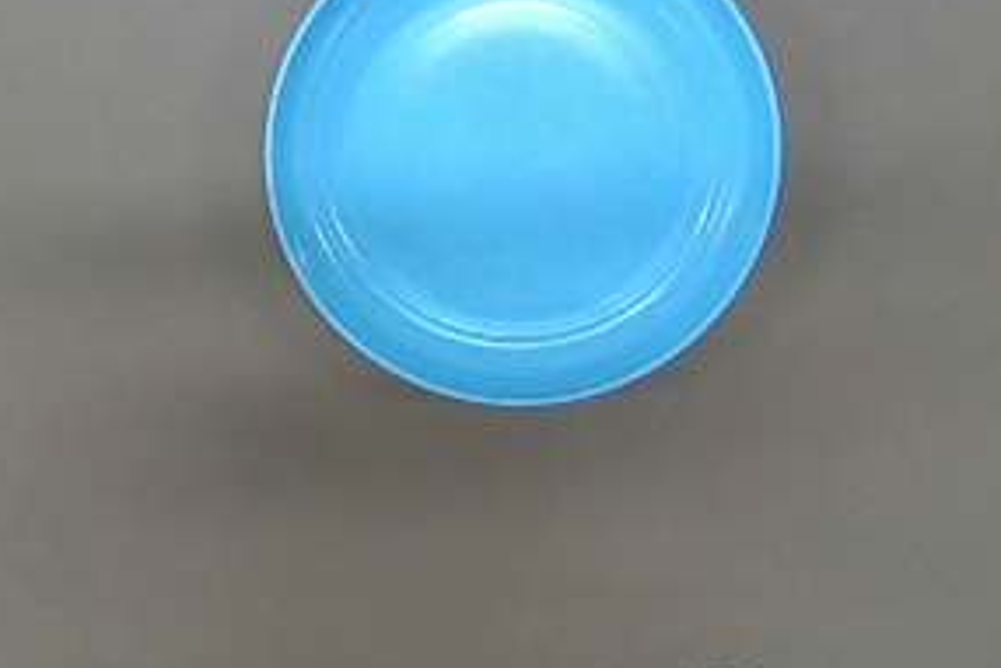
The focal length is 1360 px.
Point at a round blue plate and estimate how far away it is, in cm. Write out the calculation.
Position in the image: (523, 152)
Opposite edges: (267, 152), (778, 152)
Size in the image = 778 - 267 = 511 px
Physical size ≈ 19.5 cm
Distance from the camera = focal length · physical size / size in the image = 1360 · 19.5 / 511 = 51.9 cm
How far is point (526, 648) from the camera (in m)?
0.585
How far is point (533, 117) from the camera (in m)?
0.535
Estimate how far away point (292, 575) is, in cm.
58.3
